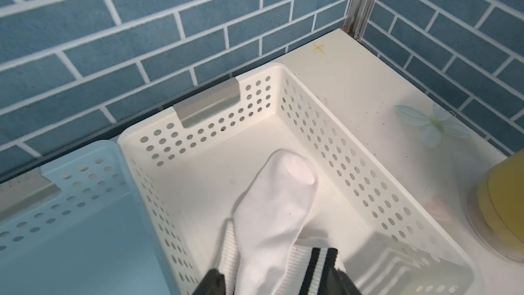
Q1. Should the gripper move right or left so that it ends up farther from the blue basket seen at [63, 268]?
A1. Right.

Q2. With the gripper not moving, is it right or left that the white basket seen at [197, 150] must go in the image to align with it?
A2. Right.

Q3. Compared with the white basket seen at [197, 150], is the blue basket seen at [63, 268] down or up in the picture?
A3. Down.

